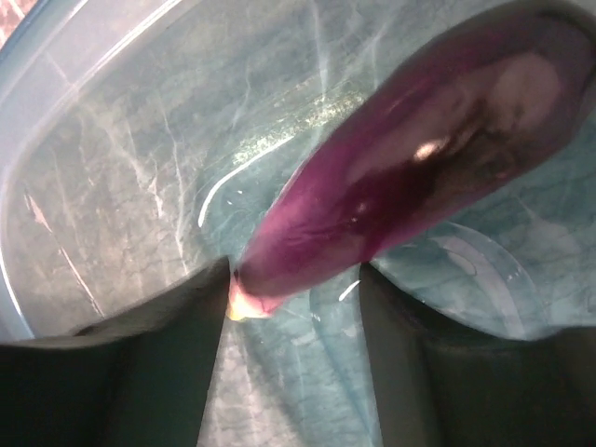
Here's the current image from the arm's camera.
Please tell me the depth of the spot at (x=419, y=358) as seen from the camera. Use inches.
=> Around 2.5 inches
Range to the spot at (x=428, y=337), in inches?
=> Around 2.8 inches
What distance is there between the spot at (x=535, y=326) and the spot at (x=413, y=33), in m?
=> Around 0.123 metres
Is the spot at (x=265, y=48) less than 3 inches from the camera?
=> No
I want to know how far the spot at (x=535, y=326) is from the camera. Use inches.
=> Around 5.8 inches
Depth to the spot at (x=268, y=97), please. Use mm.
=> Around 149 millimetres
